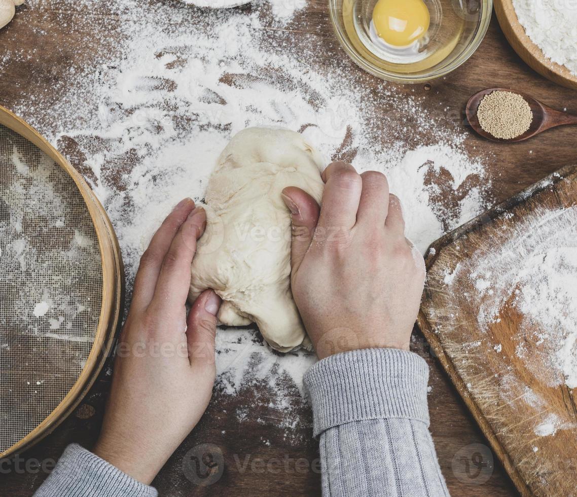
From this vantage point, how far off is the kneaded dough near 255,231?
18.2 in
